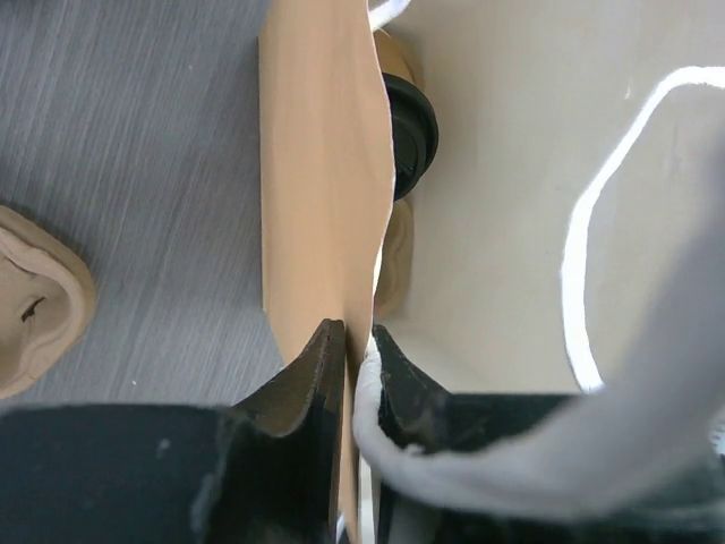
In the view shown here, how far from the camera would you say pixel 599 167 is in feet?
0.619

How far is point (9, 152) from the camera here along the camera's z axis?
289 mm

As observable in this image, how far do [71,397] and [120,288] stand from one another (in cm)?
9.2

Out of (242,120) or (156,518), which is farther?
(242,120)

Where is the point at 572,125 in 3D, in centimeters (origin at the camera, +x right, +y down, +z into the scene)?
(9.4, -6.7, 19.8)

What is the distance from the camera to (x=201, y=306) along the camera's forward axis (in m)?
0.349

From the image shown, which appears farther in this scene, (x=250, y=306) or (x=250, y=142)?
(x=250, y=306)

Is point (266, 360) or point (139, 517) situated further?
point (266, 360)

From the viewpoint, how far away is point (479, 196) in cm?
26.9

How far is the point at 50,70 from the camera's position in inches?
11.28

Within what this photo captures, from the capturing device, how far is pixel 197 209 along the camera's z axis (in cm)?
33.3

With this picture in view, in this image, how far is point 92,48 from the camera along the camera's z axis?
0.953ft

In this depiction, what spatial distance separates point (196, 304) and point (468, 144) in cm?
23.3

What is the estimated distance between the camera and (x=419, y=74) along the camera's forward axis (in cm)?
30.6

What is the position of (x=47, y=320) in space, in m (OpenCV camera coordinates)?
(-0.197, 0.028, 0.274)

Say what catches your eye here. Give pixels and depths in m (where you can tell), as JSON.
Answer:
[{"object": "cardboard cup carrier", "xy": [40, 300], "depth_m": 0.292}, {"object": "white handle", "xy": [576, 272]}]

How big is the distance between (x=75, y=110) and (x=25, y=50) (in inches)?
1.64

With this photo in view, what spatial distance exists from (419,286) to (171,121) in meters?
0.216
